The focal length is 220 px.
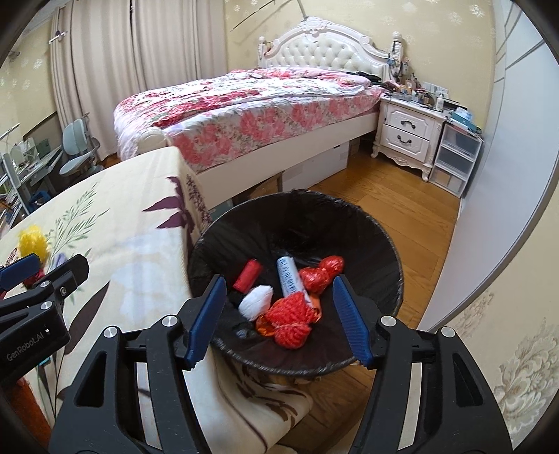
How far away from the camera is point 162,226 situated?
21.1 centimetres

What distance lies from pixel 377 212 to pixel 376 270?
1019 mm

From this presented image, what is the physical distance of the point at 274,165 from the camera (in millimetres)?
993

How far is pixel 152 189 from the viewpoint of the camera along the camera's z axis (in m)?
0.27

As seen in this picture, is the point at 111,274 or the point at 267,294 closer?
the point at 111,274

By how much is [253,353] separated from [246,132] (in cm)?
77.0

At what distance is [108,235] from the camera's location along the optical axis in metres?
0.20

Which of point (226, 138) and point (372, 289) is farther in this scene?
point (226, 138)

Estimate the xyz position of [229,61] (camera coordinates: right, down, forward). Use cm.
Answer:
(-78.3, -250.4, 253.0)

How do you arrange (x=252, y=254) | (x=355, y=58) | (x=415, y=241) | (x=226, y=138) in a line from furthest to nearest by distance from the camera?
(x=355, y=58), (x=415, y=241), (x=226, y=138), (x=252, y=254)

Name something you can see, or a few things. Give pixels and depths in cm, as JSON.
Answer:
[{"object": "wood floor", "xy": [402, 196], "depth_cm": 129.4}, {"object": "red roll", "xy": [248, 274], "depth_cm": 31.2}, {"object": "white wad", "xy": [257, 300], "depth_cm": 29.6}, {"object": "red bag", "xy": [323, 271], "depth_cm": 33.4}, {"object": "white tube", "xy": [290, 276], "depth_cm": 33.0}, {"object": "bed", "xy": [252, 105], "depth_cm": 74.6}]

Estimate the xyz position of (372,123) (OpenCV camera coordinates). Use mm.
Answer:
(746, -822, 1486)

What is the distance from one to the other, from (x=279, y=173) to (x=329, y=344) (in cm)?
91.8

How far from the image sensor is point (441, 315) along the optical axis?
476 millimetres

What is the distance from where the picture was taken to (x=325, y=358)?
183 millimetres

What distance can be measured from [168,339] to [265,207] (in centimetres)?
30.3

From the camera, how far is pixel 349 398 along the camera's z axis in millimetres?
515

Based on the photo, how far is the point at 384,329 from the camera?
0.07m
